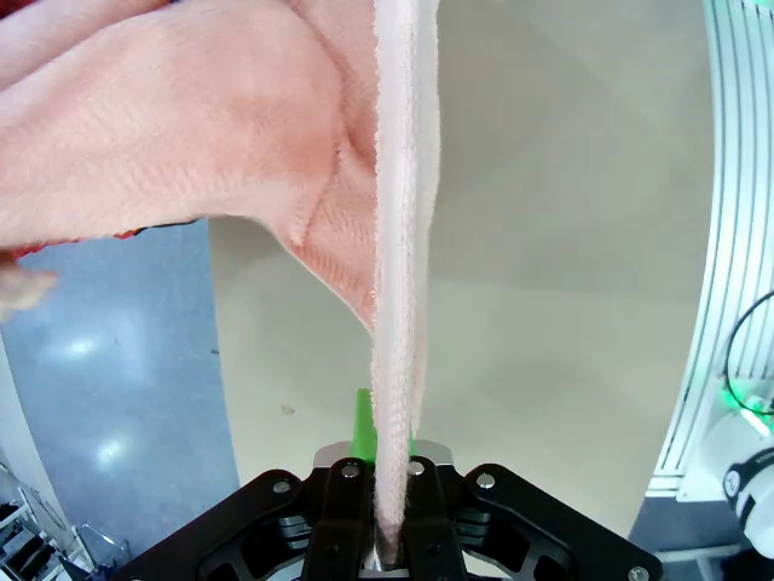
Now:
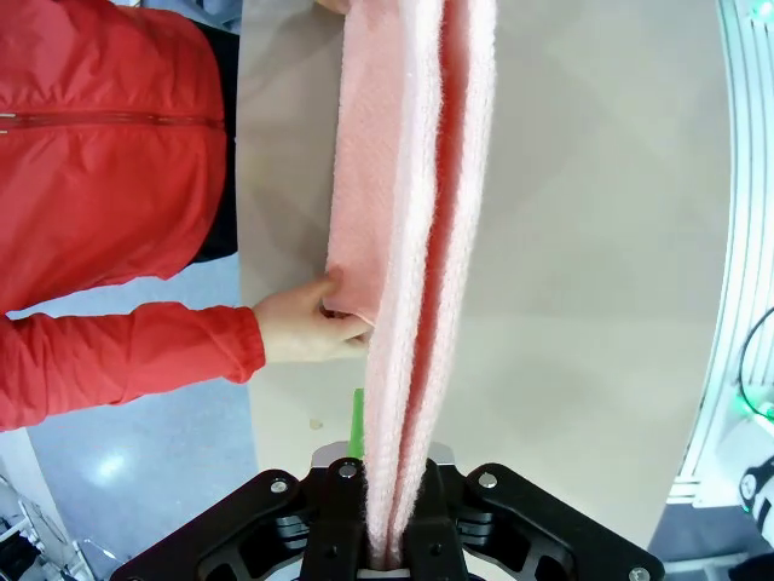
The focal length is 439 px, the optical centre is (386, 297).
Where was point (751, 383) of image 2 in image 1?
[738, 375]
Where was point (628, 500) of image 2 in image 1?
[604, 493]
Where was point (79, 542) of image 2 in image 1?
[77, 527]
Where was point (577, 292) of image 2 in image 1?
[547, 278]
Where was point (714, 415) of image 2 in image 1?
[699, 407]
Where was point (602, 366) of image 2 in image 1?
[575, 354]
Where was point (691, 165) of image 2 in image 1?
[669, 147]
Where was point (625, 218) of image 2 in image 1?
[598, 202]
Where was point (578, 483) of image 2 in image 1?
[552, 474]
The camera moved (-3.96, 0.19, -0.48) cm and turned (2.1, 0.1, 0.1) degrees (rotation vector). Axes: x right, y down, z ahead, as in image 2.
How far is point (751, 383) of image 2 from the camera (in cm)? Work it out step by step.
In image 1: (738, 375)
Lens distortion: too large to triangulate
Depth by eye ≈ 52.8 cm
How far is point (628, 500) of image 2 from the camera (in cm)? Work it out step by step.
In image 1: (604, 493)
Lens distortion: too large to triangulate
Depth by eye ≈ 48.7 cm
